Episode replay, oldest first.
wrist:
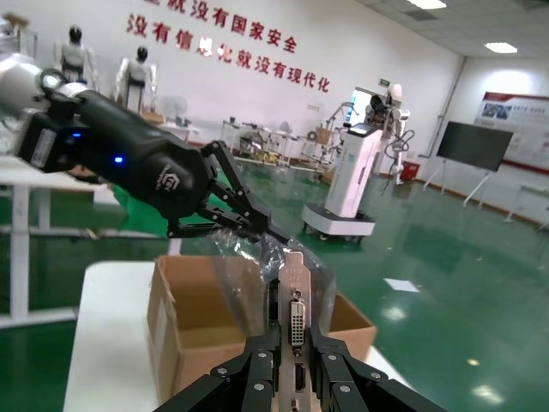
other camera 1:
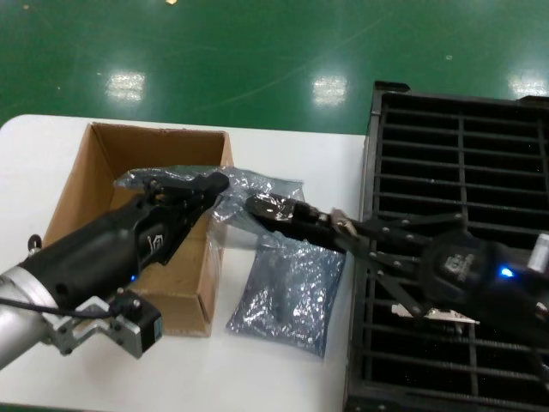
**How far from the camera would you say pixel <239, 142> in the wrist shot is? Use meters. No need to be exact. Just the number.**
6.3

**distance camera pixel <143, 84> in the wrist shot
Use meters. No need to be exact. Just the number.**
5.3

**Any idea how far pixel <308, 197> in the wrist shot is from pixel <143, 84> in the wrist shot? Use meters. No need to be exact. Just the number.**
3.1

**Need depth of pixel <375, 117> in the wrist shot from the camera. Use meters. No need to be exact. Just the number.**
3.4

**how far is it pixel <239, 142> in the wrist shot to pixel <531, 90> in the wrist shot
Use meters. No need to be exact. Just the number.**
5.7

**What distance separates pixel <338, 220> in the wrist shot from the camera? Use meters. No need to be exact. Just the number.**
3.3

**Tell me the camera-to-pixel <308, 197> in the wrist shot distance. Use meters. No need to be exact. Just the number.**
5.1

